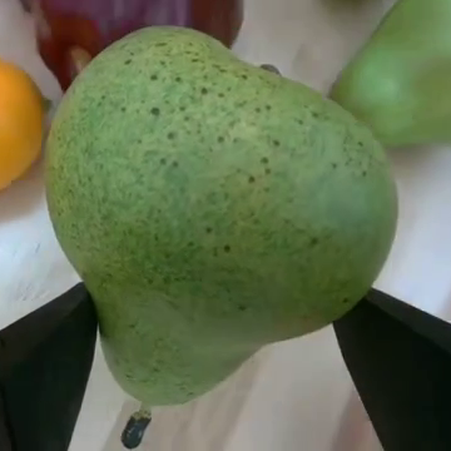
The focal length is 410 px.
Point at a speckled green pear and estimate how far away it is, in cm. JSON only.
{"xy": [221, 199], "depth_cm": 6.4}
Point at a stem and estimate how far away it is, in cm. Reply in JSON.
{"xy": [134, 427], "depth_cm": 16.2}
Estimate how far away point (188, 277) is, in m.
0.070
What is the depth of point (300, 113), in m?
0.066
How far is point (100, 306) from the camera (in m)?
0.092
